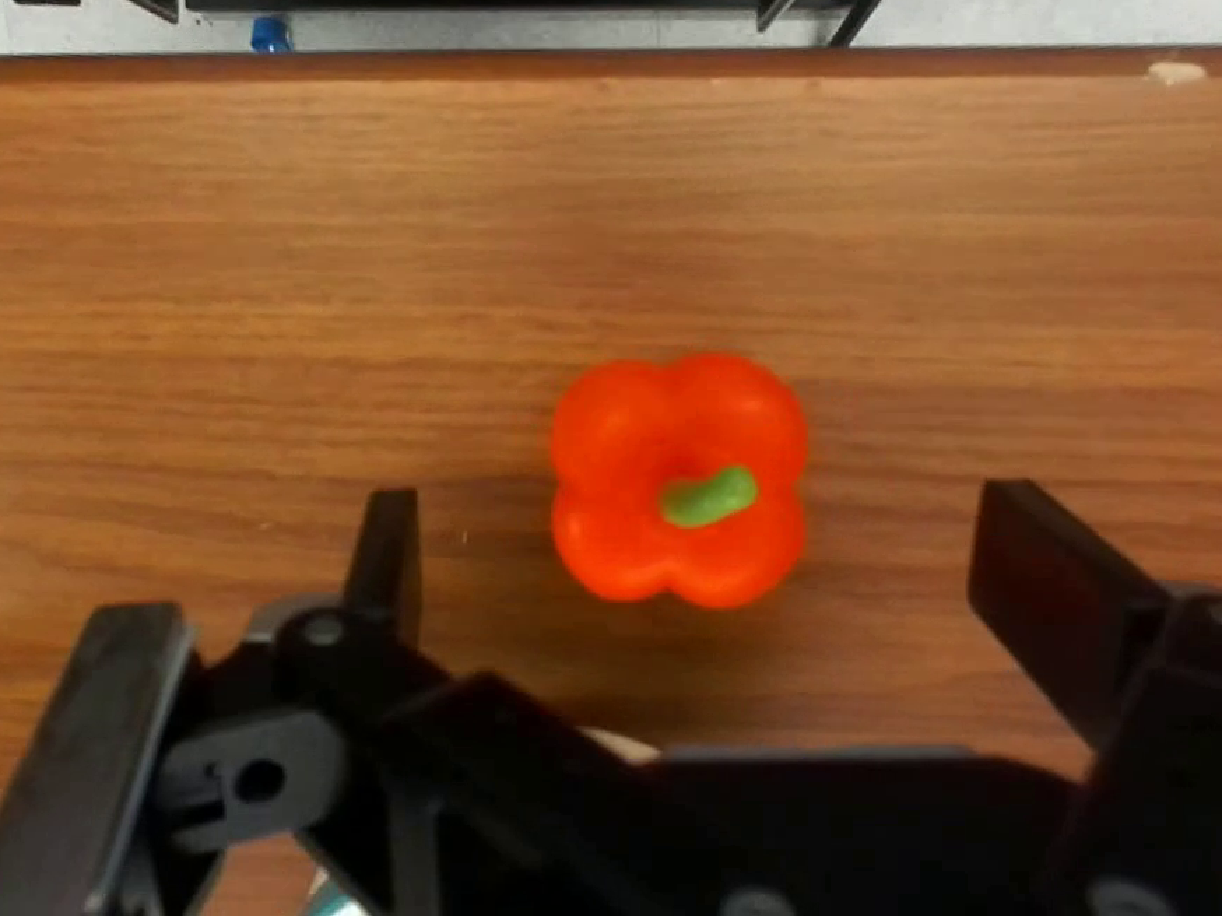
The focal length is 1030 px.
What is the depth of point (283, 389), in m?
0.24
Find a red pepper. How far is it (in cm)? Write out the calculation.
Pixel: (681, 435)
Opposite edges: (558, 481), (797, 481)
Size in the image = 797 - 558 = 239 px
True size ~ 4.2 cm
Distance from the camera = focal length * true size / size in the image = 1030 * 4.2 / 239 = 18.1 cm
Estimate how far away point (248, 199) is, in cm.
23.1
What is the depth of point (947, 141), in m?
0.22
